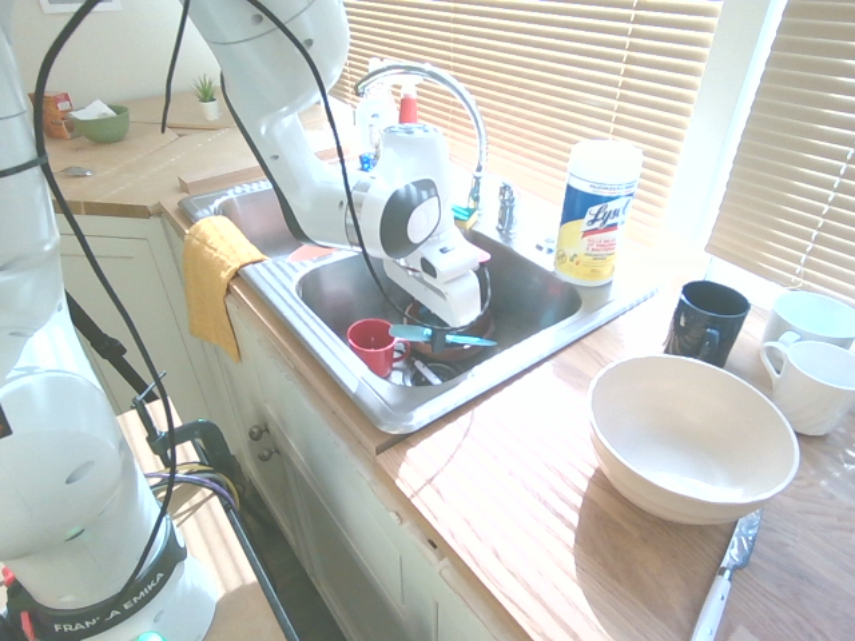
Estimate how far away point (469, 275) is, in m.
0.687
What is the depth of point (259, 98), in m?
0.434
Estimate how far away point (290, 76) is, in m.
0.406
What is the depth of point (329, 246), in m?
0.635
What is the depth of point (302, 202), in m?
0.606
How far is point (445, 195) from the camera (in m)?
0.657
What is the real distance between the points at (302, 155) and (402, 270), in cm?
25.1
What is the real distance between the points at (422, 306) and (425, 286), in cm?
6.1
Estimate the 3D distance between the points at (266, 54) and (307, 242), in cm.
28.0
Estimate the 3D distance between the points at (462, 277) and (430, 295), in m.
0.073
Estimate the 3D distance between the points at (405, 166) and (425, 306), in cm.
25.8
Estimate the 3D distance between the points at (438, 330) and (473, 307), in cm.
11.0
